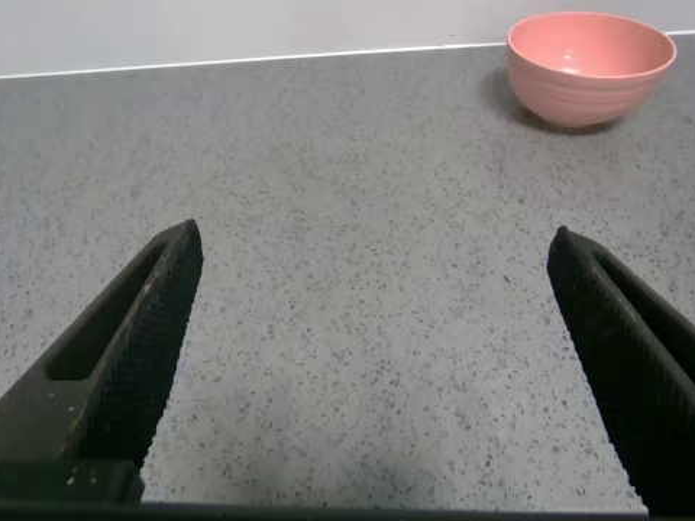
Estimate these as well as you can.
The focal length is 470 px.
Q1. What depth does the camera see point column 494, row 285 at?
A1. Approx. 33.3 cm

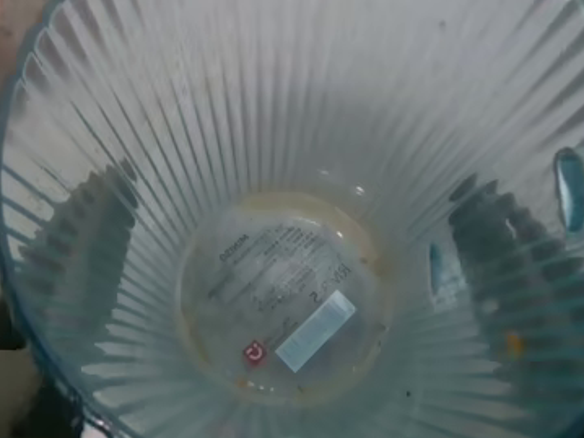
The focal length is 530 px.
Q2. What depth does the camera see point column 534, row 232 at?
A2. Approx. 10.4 cm

